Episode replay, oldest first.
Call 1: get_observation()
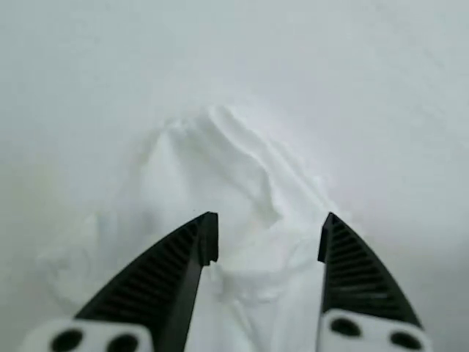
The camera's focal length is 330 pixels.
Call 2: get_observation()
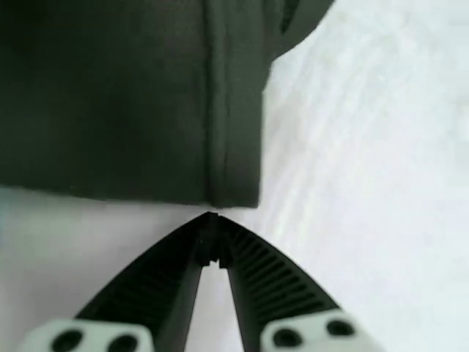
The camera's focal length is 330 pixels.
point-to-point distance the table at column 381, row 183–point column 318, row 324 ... 80 mm
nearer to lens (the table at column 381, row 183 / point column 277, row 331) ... Point column 277, row 331
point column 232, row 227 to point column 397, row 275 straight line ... 73 mm
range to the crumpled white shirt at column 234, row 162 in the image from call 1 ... 206 mm
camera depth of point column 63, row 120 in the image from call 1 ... 211 mm
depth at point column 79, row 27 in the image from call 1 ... 205 mm
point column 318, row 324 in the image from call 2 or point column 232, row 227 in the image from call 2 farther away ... Point column 232, row 227 in the image from call 2
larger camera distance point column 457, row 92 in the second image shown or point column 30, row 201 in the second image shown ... Point column 30, row 201 in the second image shown
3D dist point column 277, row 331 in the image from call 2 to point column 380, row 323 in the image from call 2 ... 87 mm
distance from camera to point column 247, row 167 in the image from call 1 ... 206 mm
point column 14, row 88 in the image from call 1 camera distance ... 211 mm
